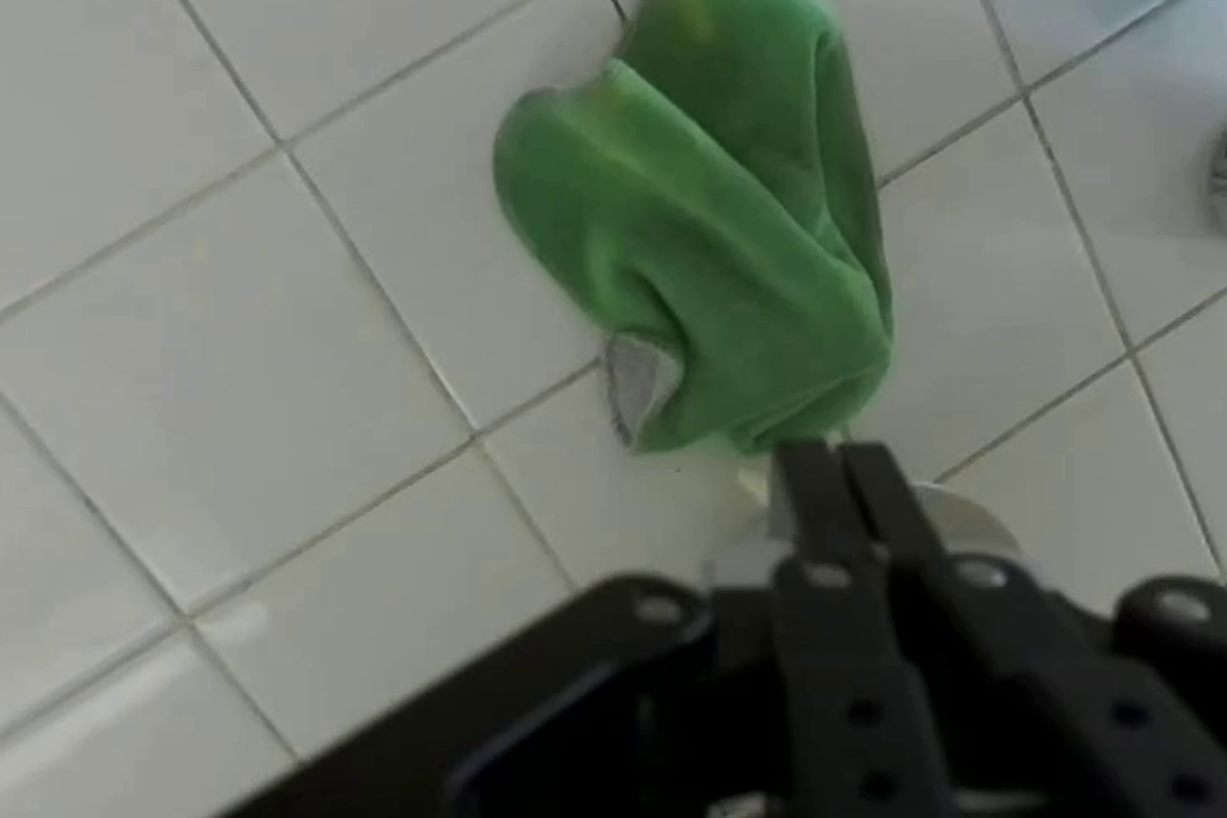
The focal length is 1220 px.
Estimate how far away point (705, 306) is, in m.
0.39
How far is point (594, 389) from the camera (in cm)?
41.3
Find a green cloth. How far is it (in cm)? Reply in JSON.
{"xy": [720, 205], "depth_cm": 37.0}
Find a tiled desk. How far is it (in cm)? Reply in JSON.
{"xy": [98, 389], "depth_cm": 37.5}
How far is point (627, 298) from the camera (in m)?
0.39
